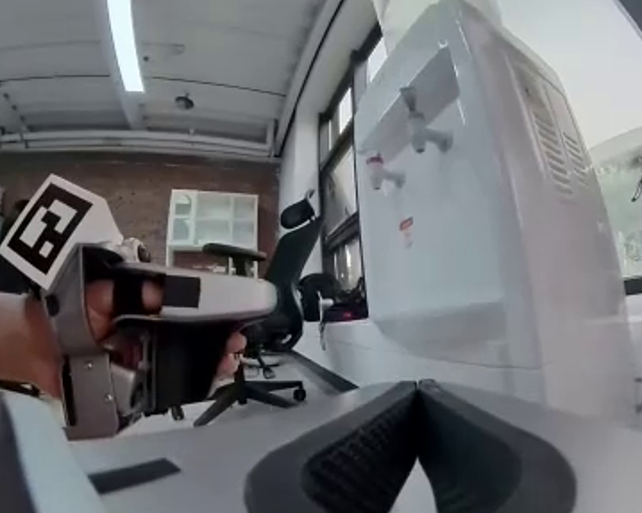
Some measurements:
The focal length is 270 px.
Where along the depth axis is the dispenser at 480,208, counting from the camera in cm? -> 22.7 centimetres
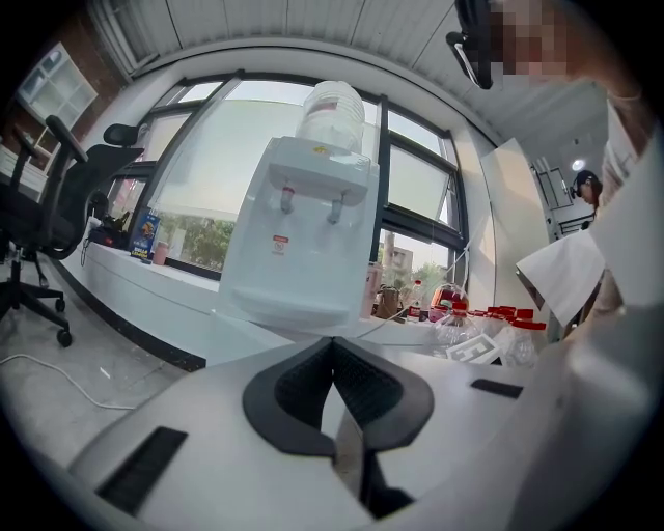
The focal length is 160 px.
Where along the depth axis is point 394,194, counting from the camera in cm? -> 114.4 centimetres
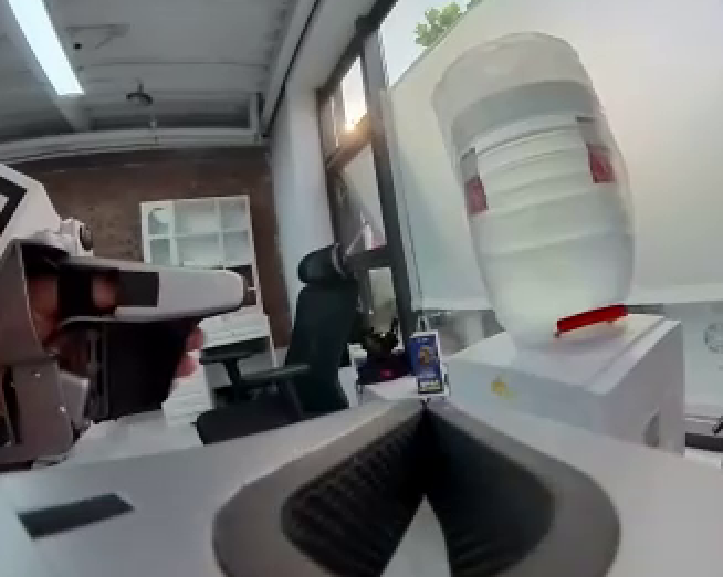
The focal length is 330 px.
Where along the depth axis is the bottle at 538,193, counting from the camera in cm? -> 38.2 centimetres
